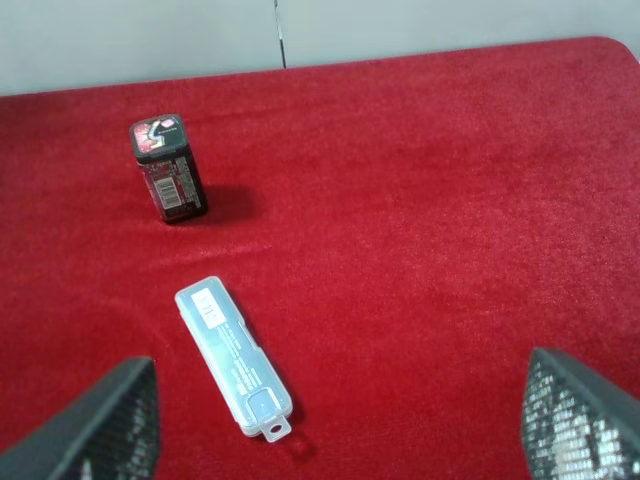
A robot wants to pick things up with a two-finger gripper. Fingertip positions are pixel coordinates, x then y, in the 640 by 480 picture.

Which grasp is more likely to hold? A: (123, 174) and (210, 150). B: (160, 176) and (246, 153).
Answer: A

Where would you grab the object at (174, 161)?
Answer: [[128, 174], [206, 153]]

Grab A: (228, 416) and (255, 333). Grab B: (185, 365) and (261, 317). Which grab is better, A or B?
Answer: B

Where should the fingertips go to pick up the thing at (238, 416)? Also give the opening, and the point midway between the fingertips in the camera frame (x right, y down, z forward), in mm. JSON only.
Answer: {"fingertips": [[195, 379], [270, 339]], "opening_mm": 58, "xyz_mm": [-59, 80, 421]}

